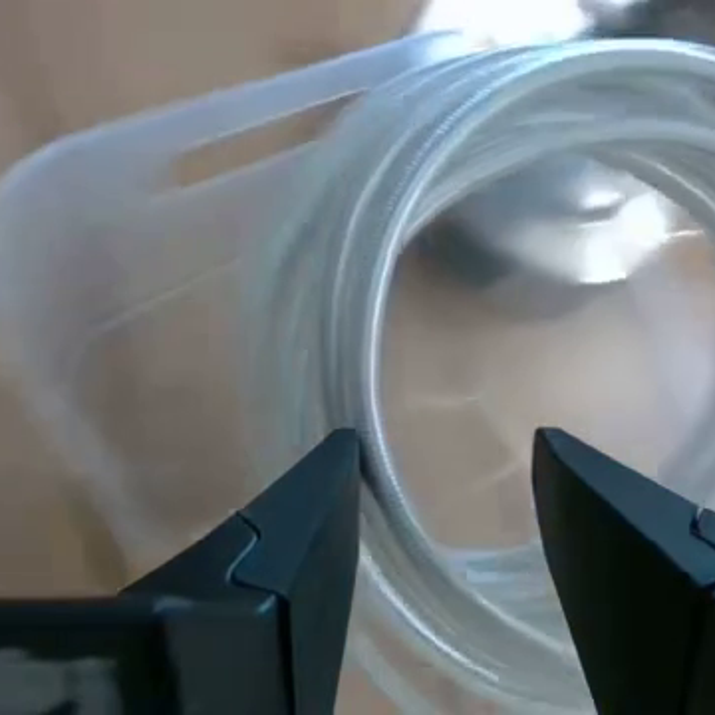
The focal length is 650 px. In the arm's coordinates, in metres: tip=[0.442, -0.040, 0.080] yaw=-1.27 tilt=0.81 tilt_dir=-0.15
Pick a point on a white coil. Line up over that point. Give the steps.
White coil: at (424, 398)
Going straight down, the gripper lands at: (299, 519)
Error right in the picture ~ 0.042 m
Error up in the picture ~ 0.042 m
Picture right, in the arm's axes = (cos(yaw), sin(yaw)) = (cos(-1.27), sin(-1.27)) = (0.296, -0.955)
Picture up, in the arm's axes = (-sin(yaw), cos(yaw)) = (0.955, 0.296)
Move = error right * picture right + error up * picture up = 0.042 * (0.296, -0.955) + 0.042 * (0.955, 0.296) = (0.053, -0.028) m
New position = tip + move = (0.442, -0.040) + (0.053, -0.028) = (0.495, -0.068) m
Distance to move = sqrt(0.053**2 + (-0.028)**2) = 0.060 m
Lined up before the move (within 0.02 m)? 0.060 >= 0.02, so no
